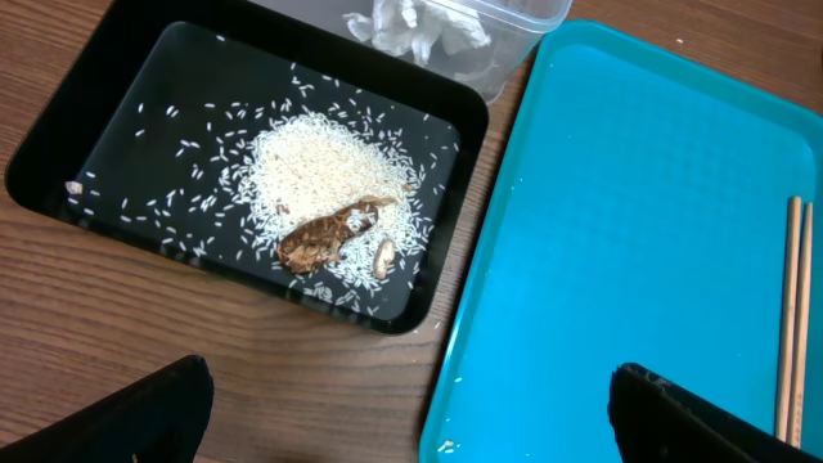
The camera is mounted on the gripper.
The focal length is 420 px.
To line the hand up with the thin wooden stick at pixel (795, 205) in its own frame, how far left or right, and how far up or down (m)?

The alignment correction needed for the thin wooden stick at pixel (795, 205) in the end effector's frame is 0.342 meters to the right and 0.069 meters down.

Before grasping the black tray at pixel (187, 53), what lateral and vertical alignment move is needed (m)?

Move 0.173 meters to the left and 0.056 meters up.

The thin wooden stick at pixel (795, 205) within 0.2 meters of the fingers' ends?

no

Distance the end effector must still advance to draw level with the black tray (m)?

Roughly 0.273 meters ahead of the tips.

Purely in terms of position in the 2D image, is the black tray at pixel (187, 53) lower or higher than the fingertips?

In the 2D image, the black tray at pixel (187, 53) appears higher than the fingertips.

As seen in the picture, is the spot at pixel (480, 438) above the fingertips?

No.

